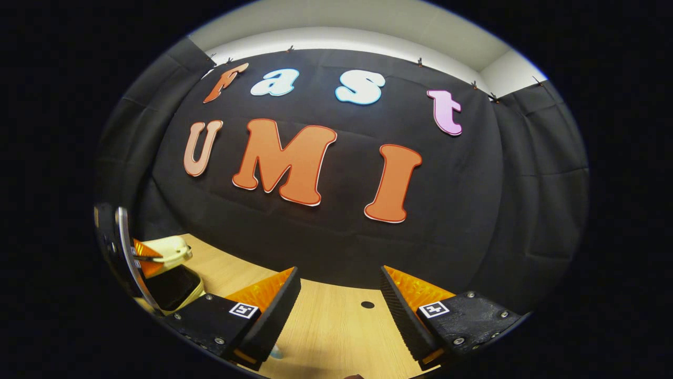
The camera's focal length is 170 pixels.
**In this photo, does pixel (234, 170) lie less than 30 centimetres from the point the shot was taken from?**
No

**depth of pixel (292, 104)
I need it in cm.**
It's about 58.1 centimetres away.

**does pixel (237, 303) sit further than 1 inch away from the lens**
Yes

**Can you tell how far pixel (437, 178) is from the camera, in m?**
0.537 metres from the camera.

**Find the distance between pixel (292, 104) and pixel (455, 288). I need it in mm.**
roughly 1145 millimetres

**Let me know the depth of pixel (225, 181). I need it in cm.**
About 58.0 centimetres.

